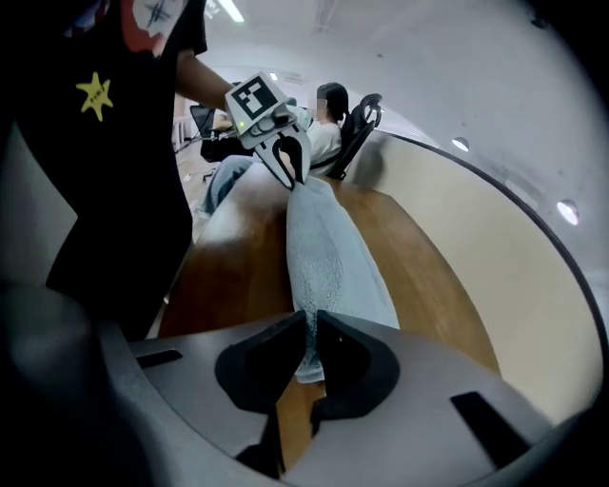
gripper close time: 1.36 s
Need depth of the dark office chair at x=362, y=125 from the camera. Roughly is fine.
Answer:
0.53 meters.
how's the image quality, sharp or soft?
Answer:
Somewhat soft, with fisheye distortion
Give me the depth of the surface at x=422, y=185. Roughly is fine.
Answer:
0.43 meters.
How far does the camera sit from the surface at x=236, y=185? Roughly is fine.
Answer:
0.30 meters.
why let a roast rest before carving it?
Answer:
Resting lets the juices settle back into the meat so less runs out when you cut it.
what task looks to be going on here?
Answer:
Two grippers are handling a light blue cloth over a wooden table, maybe to fold or spread it.
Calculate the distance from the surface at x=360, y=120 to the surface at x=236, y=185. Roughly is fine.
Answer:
0.62 meters.
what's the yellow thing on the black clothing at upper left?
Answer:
It's a yellow starfish-shaped design.
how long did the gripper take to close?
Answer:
1.36 s
